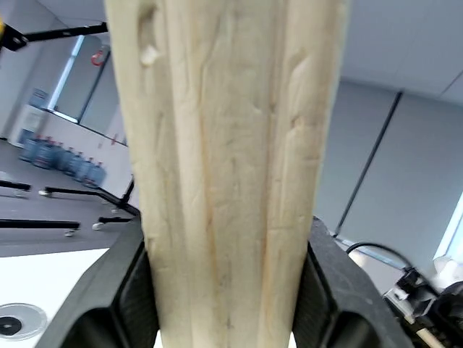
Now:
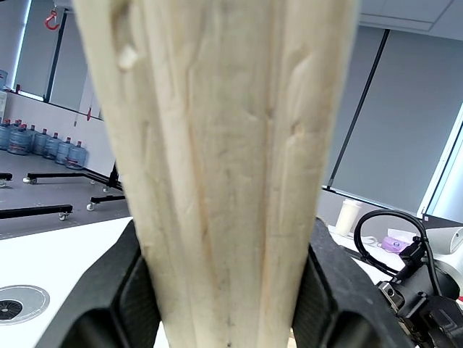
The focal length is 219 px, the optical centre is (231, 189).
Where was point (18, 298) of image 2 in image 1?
[18, 316]
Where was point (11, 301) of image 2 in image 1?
[12, 318]
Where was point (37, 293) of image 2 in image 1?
[36, 313]
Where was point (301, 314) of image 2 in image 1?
on the gripper
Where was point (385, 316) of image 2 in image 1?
on the gripper
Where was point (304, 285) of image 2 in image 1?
on the gripper
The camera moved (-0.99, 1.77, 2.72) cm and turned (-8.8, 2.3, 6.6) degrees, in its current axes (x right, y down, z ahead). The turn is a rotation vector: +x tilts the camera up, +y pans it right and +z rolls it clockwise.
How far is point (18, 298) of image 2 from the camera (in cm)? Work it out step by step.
In image 1: (18, 316)
Lens distortion: small
Corrected for the turn = (18, 316) rotated by (8.8, -2.3, -6.6) degrees = (32, 301)
Disparity in x = 32 − 18 = 14 px
Pixels from centre = 32 − 231 = -199 px
Depth = (focal length × move right − pixels from centre × move ahead) ÷ disparity = (219 × (-0.99) − (-199) × 2.72) ÷ 14 = (-216.81 − (-541.28)) ÷ 14 = 324.47 ÷ 14 = 23.2 cm
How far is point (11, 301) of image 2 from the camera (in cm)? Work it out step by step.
In image 1: (12, 318)
Lens distortion: too large to triangulate
Depth ≈ 22.1 cm
